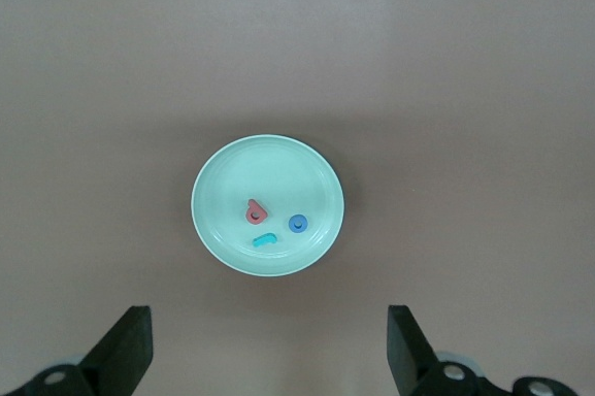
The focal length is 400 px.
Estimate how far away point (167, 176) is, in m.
0.53
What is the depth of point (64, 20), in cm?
47.8
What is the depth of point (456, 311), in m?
0.60
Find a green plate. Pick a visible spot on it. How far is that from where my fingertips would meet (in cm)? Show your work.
Where the fingertips would meet: at (270, 314), depth ≈ 16.4 cm
Green plate: at (275, 171), depth ≈ 52.9 cm
Forward = object depth - fingertip depth = 52.9 - 16.4 = 36.5 cm
Right of the fingertips ≈ -1.6 cm
Down from the fingertips ≈ -5.1 cm
Total distance = √(forward² + right² + down²) = √(36.5² + (-1.6)² + (-5.1)²) = 36.9 cm
